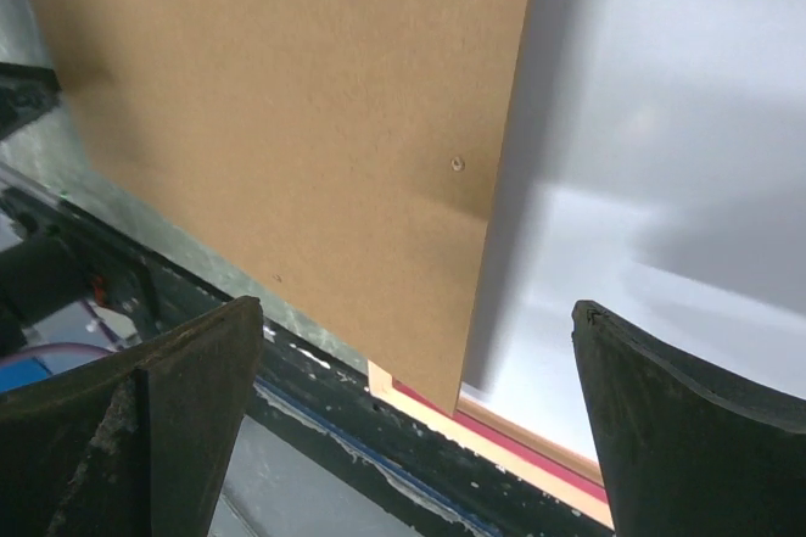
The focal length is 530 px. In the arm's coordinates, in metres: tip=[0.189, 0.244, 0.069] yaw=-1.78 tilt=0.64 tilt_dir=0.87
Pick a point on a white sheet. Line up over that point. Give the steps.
White sheet: at (738, 135)
Spot straight below the gripper: (511, 218)
Offset right in the picture: about 0.062 m
Offset up in the picture: about 0.045 m
Picture right, in the arm's axes = (cos(yaw), sin(yaw)) = (cos(-1.78), sin(-1.78)) = (-0.208, -0.978)
Picture up, in the arm's axes = (-sin(yaw), cos(yaw)) = (0.978, -0.208)
Move = offset right * picture right + offset up * picture up = 0.062 * (-0.208, -0.978) + 0.045 * (0.978, -0.208) = (0.031, -0.070) m
New position = tip + move = (0.189, 0.244) + (0.031, -0.070) = (0.220, 0.174) m
Distance to move = sqrt(0.031^2 + (-0.070)^2) = 0.077 m
Already lined up (within 0.02 m)? 0.077 >= 0.02, so no
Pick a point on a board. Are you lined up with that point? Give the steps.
Board: at (300, 111)
Spot straight below the gripper: (511, 218)
Offset right in the picture: about -0.088 m
Offset up in the picture: about 0.026 m
Picture right, in the arm's axes = (cos(yaw), sin(yaw)) = (cos(-1.78), sin(-1.78)) = (-0.208, -0.978)
Picture up, in the arm's axes = (-sin(yaw), cos(yaw)) = (0.978, -0.208)
Move = offset right * picture right + offset up * picture up = -0.088 * (-0.208, -0.978) + 0.026 * (0.978, -0.208) = (0.044, 0.081) m
New position = tip + move = (0.189, 0.244) + (0.044, 0.081) = (0.233, 0.325) m
Distance to move = sqrt(0.044^2 + 0.081^2) = 0.092 m
Lined up (within 0.02 m)? 0.092 >= 0.02, so no
